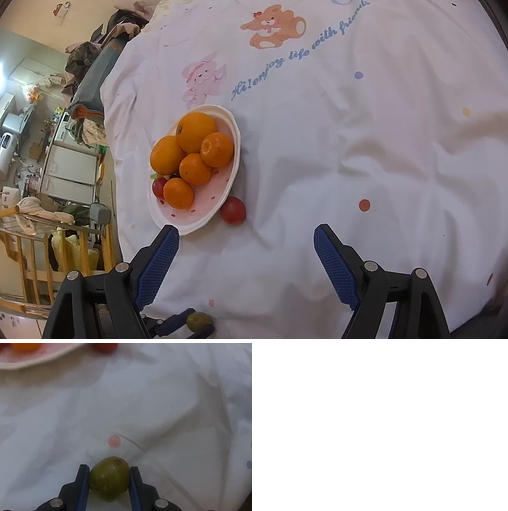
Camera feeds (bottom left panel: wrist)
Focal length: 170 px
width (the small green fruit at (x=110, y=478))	3.1 cm
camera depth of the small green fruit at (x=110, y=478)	10.7 cm
